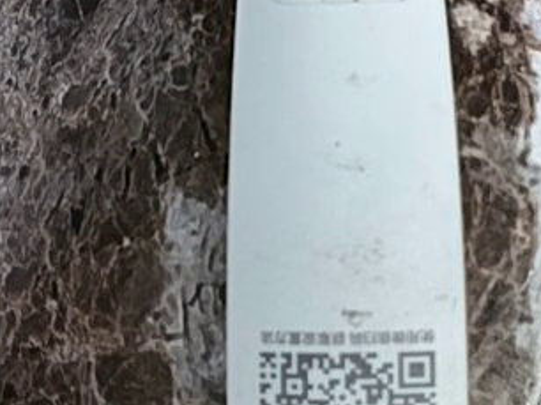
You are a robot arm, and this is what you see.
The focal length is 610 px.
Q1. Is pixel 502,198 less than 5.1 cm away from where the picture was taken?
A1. No

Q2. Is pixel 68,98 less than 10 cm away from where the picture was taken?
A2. No

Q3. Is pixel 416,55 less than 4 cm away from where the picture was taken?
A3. No

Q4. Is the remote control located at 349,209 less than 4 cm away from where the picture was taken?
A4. No

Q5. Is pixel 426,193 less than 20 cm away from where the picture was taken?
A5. Yes

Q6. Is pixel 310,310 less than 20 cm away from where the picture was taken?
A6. Yes

